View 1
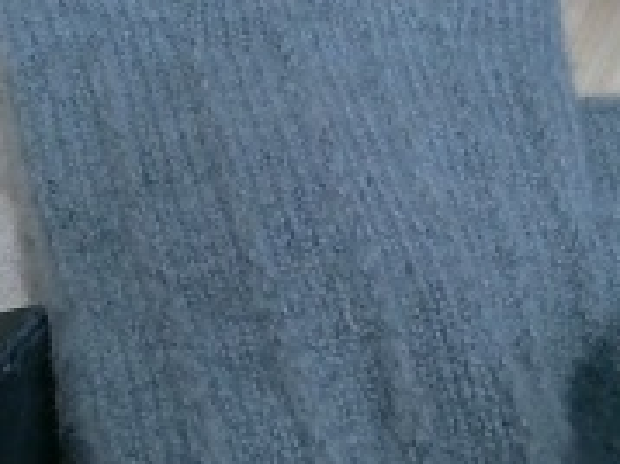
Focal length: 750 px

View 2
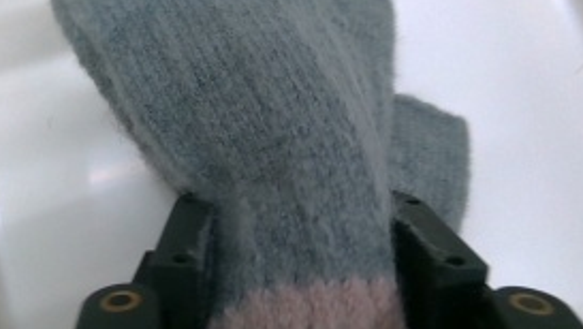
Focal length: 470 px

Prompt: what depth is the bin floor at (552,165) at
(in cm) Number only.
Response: 15.8

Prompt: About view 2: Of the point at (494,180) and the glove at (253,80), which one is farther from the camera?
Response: point at (494,180)

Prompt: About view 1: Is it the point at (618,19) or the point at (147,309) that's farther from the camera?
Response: point at (618,19)

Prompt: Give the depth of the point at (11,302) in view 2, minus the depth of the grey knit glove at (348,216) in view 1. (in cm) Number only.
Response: 3.9

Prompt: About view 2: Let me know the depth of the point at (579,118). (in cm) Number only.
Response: 16.3

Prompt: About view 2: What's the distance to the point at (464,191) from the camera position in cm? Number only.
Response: 12.9

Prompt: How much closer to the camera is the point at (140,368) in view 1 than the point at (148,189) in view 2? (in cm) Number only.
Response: 5.9

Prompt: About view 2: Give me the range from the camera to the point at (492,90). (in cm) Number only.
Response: 16.3

